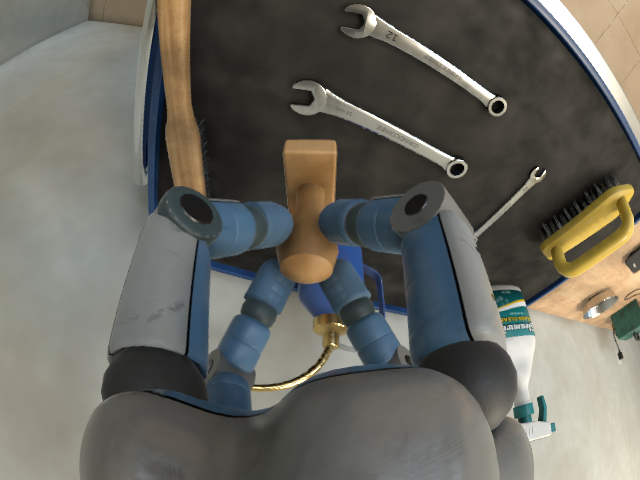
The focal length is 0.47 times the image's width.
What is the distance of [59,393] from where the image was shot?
0.221 metres

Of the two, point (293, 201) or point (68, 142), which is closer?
point (293, 201)

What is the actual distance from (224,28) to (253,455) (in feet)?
0.820

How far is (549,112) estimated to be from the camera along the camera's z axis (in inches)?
8.38

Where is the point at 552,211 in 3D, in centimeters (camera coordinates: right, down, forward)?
(30.9, -3.8, 31.2)

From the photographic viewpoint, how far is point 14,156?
1.127ft

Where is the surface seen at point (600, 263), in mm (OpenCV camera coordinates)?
(735, 62, 537)

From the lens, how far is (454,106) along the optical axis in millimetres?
226

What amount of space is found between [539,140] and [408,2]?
0.192 metres

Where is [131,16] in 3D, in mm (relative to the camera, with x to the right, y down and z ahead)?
(-771, -914, 806)

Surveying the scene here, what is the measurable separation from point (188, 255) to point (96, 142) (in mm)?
593

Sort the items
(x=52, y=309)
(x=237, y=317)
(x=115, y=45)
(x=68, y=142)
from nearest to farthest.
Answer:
(x=237, y=317), (x=52, y=309), (x=68, y=142), (x=115, y=45)

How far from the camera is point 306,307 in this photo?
332 mm

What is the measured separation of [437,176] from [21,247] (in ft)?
1.860

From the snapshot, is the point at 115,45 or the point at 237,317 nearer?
the point at 237,317

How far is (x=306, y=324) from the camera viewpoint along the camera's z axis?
42.5cm

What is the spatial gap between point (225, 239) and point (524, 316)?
50.0 centimetres

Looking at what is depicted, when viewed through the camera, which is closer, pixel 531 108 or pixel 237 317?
pixel 237 317

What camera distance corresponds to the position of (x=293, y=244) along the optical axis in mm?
139

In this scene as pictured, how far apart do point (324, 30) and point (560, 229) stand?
35.8 centimetres

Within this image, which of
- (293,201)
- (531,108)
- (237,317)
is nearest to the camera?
(237,317)

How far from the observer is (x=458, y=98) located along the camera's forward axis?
0.721 ft

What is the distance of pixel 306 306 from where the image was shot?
1.085 ft
